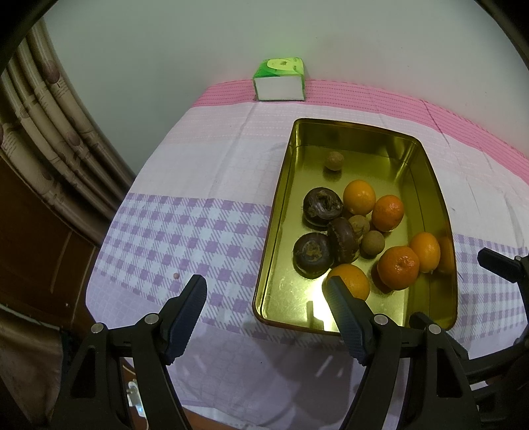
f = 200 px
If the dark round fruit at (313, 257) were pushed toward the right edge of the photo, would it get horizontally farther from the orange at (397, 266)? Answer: No
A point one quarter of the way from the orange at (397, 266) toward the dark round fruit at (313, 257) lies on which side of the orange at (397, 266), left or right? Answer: Left
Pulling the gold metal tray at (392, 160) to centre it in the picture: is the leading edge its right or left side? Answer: Left
